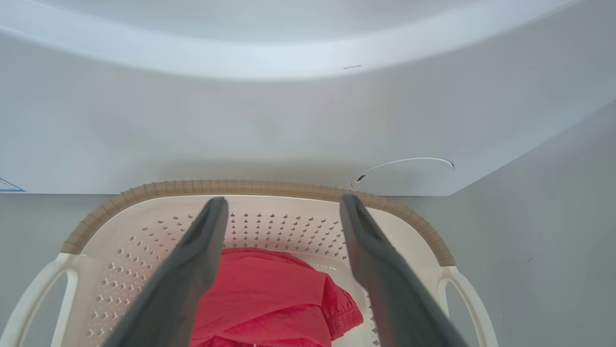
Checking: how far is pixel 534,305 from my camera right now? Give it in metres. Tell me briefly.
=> Pixel 534,305 lies at roughly 0.411 metres from the camera.
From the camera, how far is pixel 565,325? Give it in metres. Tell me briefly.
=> Pixel 565,325 has a depth from the camera of 0.413 metres.
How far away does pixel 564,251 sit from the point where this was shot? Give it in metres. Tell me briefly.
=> The range from the camera to pixel 564,251 is 0.462 metres.
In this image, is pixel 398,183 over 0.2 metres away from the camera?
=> yes
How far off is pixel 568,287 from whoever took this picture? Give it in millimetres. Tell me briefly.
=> From where the picture was taken, pixel 568,287 is about 438 millimetres away.
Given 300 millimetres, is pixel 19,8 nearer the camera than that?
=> yes
